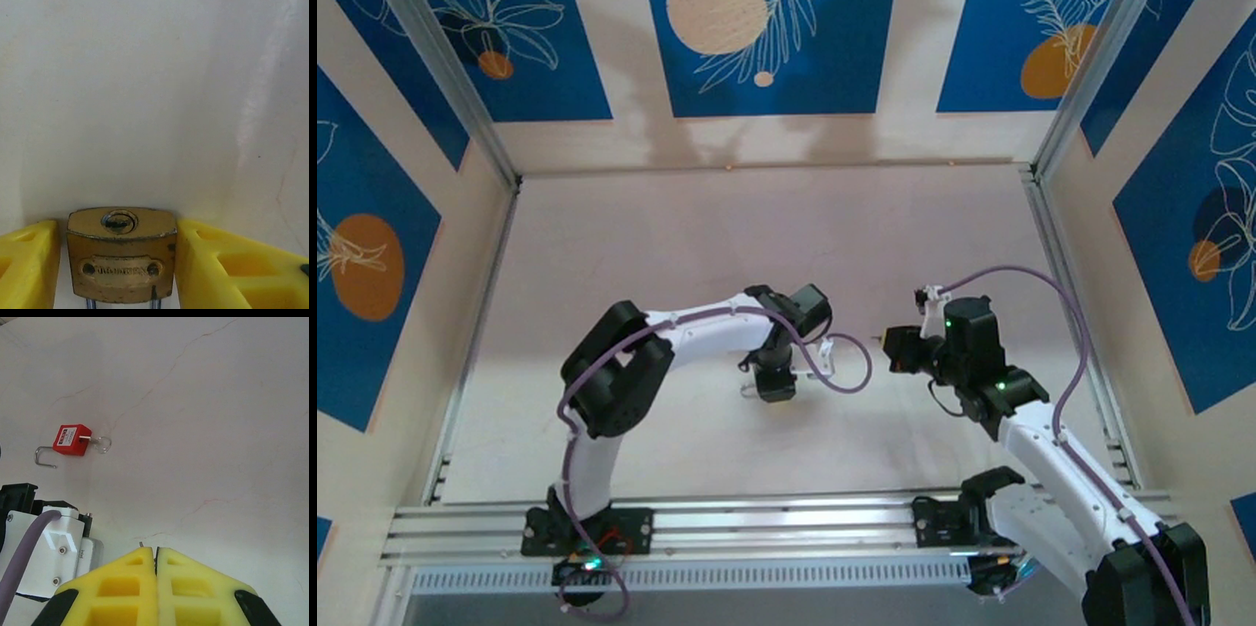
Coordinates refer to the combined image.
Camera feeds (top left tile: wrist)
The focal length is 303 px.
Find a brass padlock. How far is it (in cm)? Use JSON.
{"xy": [122, 267], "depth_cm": 7.8}
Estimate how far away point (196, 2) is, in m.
0.064
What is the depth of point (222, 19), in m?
0.066
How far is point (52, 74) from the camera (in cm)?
7.2
